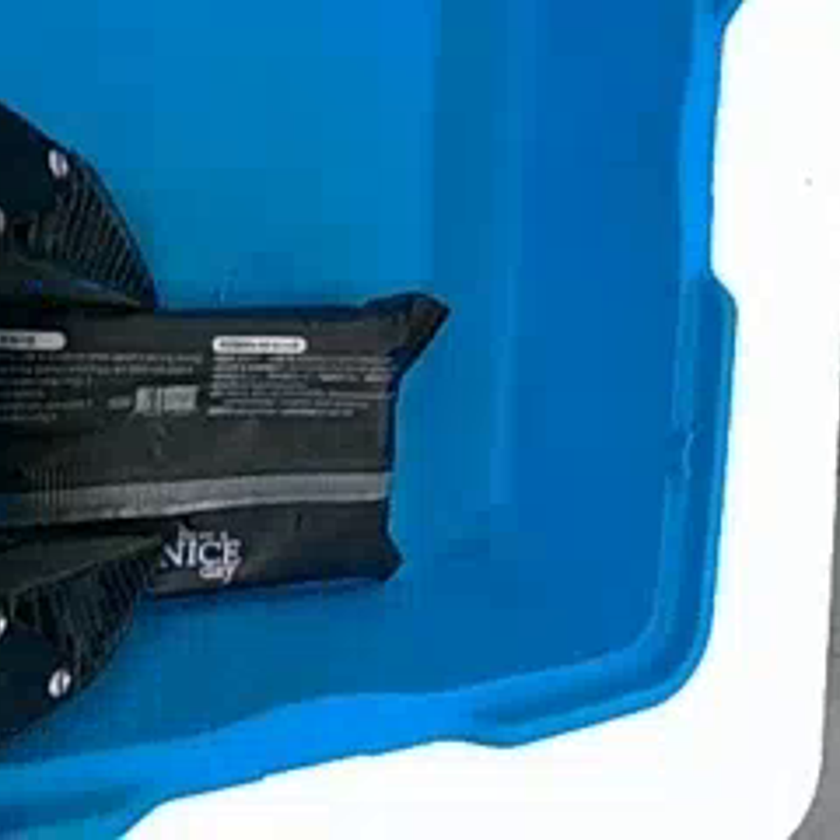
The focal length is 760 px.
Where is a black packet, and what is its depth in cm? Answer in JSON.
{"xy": [187, 428], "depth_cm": 18.3}
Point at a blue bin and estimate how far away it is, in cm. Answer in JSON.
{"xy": [348, 148], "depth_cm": 23.3}
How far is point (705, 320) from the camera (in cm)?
21.7
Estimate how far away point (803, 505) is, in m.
0.359
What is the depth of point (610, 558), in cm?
22.8
